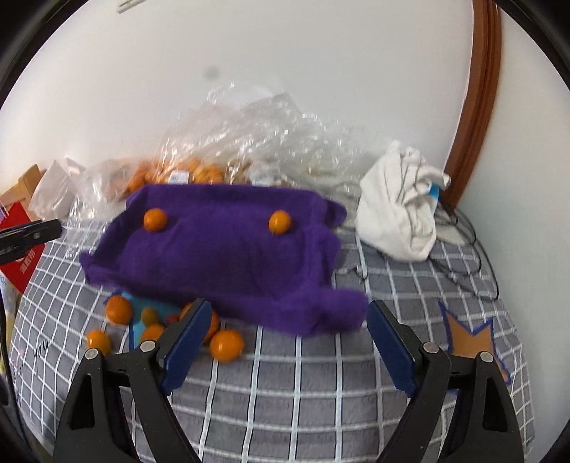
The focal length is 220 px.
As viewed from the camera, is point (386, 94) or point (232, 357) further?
point (386, 94)

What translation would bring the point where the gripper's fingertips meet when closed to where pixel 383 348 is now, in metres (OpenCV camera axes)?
(0.042, 0.012, -0.045)

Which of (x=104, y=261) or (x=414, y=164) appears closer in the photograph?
(x=104, y=261)

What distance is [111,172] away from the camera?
347mm

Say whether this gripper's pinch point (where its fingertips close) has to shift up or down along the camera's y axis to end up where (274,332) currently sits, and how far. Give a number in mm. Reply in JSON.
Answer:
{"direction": "down", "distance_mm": 61}

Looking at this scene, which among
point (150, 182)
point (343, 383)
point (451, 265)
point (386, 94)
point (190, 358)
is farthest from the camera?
point (150, 182)

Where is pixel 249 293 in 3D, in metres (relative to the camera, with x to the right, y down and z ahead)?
(-0.047, 0.060, 0.252)

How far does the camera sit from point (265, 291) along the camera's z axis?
0.254 m

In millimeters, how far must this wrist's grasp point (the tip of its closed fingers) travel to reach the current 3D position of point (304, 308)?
83

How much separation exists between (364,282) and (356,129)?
33.5 centimetres

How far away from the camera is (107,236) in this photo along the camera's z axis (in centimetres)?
26.0

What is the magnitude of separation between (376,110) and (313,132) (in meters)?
0.162

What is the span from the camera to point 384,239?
0.904 feet

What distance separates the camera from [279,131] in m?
0.378

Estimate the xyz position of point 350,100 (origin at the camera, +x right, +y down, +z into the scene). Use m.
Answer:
(0.125, -0.291, 0.369)

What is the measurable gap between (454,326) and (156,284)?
1.236ft

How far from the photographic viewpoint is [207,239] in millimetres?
307

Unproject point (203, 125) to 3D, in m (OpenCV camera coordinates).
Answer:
(-0.175, -0.238, 0.376)

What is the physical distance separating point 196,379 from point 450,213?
570 millimetres

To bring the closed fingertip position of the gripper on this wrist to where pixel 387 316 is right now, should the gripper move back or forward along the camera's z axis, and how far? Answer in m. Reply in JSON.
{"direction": "back", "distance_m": 0.039}

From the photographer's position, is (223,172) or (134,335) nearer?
(134,335)

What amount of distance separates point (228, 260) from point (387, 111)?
1.418 feet

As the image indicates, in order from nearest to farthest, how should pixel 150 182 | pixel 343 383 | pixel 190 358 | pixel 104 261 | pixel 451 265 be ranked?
pixel 190 358
pixel 343 383
pixel 104 261
pixel 451 265
pixel 150 182

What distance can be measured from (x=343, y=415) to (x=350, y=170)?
1.304 feet

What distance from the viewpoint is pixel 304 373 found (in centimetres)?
19.1

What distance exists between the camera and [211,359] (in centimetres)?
19.7

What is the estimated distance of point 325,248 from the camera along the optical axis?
0.264 meters
